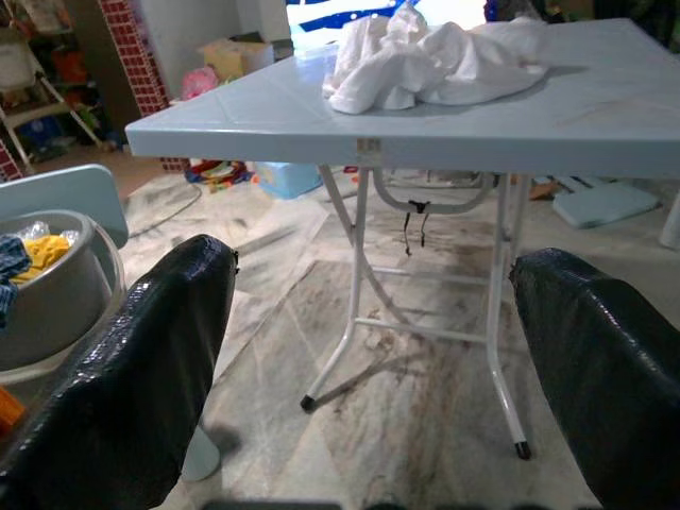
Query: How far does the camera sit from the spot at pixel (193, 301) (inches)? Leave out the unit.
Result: 3.0
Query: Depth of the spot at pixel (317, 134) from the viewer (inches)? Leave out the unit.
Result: 20.7
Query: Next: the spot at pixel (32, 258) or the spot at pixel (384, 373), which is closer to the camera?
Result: spot at pixel (32, 258)
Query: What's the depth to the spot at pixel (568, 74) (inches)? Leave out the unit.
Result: 24.5
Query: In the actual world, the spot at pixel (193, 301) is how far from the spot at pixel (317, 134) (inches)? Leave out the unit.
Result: 18.7
